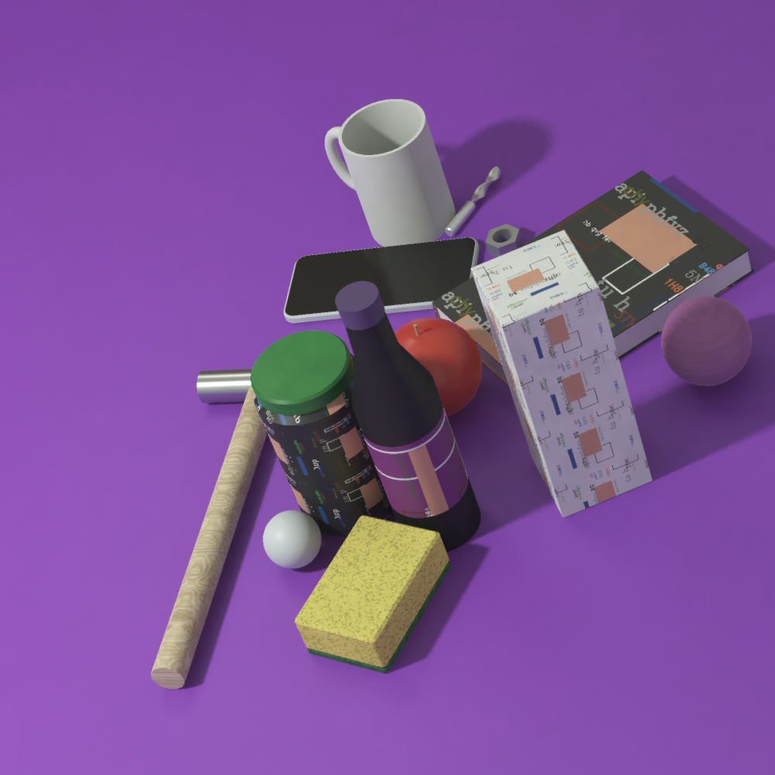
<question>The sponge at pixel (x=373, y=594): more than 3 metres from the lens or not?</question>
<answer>nope</answer>
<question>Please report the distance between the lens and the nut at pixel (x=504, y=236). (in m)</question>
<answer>1.88 metres</answer>
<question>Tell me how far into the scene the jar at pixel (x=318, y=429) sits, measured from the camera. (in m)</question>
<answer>1.61 metres</answer>
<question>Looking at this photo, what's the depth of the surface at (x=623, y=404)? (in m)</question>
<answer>1.60 metres</answer>
